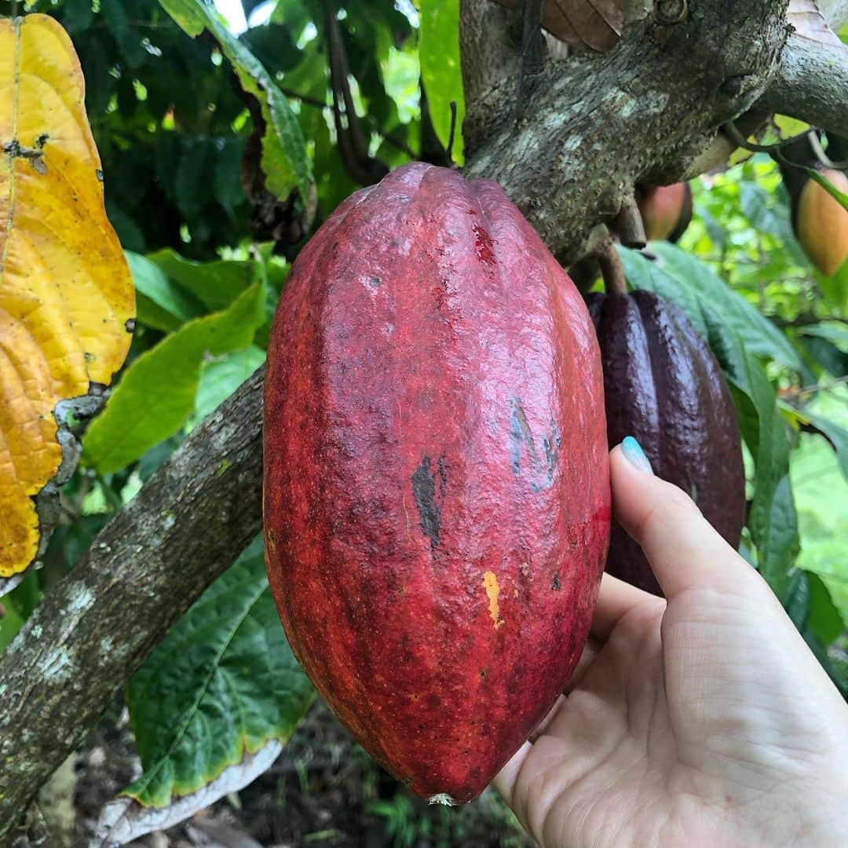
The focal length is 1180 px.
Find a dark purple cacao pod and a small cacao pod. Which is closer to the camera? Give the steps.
Dark purple cacao pod: pixel (668, 415), depth ≈ 53.1 cm
Small cacao pod: pixel (436, 473), depth ≈ 40.1 cm
Comparison: 40.1 < 53.1
Answer: small cacao pod
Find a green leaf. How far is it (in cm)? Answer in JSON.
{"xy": [213, 688], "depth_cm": 57.5}
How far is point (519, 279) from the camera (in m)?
0.43
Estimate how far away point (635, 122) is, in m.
0.49
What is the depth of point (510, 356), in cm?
41.5
